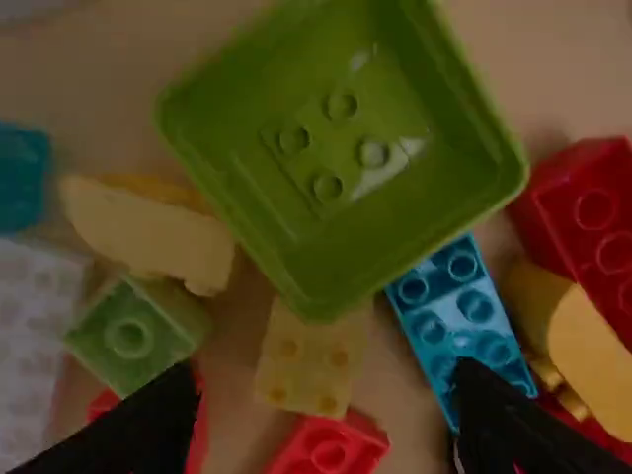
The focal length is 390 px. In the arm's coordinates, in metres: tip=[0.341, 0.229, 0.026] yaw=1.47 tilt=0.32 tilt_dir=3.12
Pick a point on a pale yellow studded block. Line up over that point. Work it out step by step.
Pale yellow studded block: at (315, 359)
Going straight down, the gripper lands at: (328, 331)
Offset right in the picture ≈ -0.005 m
Offset up in the picture ≈ -0.010 m
Picture right, in the arm's axes = (cos(yaw), sin(yaw)) = (cos(1.47), sin(1.47)) = (0.101, 0.995)
Picture up, in the arm's axes = (-sin(yaw), cos(yaw)) = (-0.995, 0.101)
Move = offset right × picture right + offset up × picture up = -0.005 × (0.101, 0.995) + (-0.010) × (-0.995, 0.101) = (0.009, -0.006) m
Goal = tip + move = (0.341, 0.229) + (0.009, -0.006) = (0.350, 0.223) m
Length of the move = √(0.009² + (-0.006)²) = 0.011 m
Lined up before the move (within 0.02 m)? 0.011 < 0.02, so yes
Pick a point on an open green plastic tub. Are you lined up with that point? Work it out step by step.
Open green plastic tub: at (341, 158)
Going straight down, the gripper lands at: (328, 331)
Offset right in the picture ≈ 0.004 m
Offset up in the picture ≈ 0.055 m
Picture right, in the arm's axes = (cos(yaw), sin(yaw)) = (cos(1.47), sin(1.47)) = (0.101, 0.995)
Picture up, in the arm's axes = (-sin(yaw), cos(yaw)) = (-0.995, 0.101)
Move = offset right × picture right + offset up × picture up = 0.004 × (0.101, 0.995) + 0.055 × (-0.995, 0.101) = (-0.054, 0.010) m
Goal = tip + move = (0.341, 0.229) + (-0.054, 0.010) = (0.287, 0.239) m
Length of the move = √((-0.054)² + 0.010²) = 0.055 m
Lined up (within 0.02 m)? 0.055 ≥ 0.02, so no
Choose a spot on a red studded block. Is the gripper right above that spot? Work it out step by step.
Red studded block: at (332, 444)
Going straight down, the gripper lands at: (328, 331)
Offset right in the picture ≈ 0.001 m
Offset up in the picture ≈ -0.047 m
Picture right, in the arm's axes = (cos(yaw), sin(yaw)) = (cos(1.47), sin(1.47)) = (0.101, 0.995)
Picture up, in the arm's axes = (-sin(yaw), cos(yaw)) = (-0.995, 0.101)
Move = offset right × picture right + offset up × picture up = 0.001 × (0.101, 0.995) + (-0.047) × (-0.995, 0.101) = (0.047, -0.004) m
Goal = tip + move = (0.341, 0.229) + (0.047, -0.004) = (0.388, 0.225) m
Length of the move = √(0.047² + (-0.004)²) = 0.047 m
Lined up (within 0.02 m)? 0.047 ≥ 0.02, so no
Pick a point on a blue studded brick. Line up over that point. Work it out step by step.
Blue studded brick: at (459, 316)
Going straight down, the gripper lands at: (328, 331)
Offset right in the picture ≈ 0.043 m
Offset up in the picture ≈ 0.005 m
Picture right, in the arm's axes = (cos(yaw), sin(yaw)) = (cos(1.47), sin(1.47)) = (0.101, 0.995)
Picture up, in the arm's axes = (-sin(yaw), cos(yaw)) = (-0.995, 0.101)
Move = offset right × picture right + offset up × picture up = 0.043 × (0.101, 0.995) + 0.005 × (-0.995, 0.101) = (-0.001, 0.043) m
Goal = tip + move = (0.341, 0.229) + (-0.001, 0.043) = (0.340, 0.272) m
Length of the move = √((-0.001)² + 0.043²) = 0.043 m
Lined up before the move (within 0.02 m)? 0.043 ≥ 0.02, so no
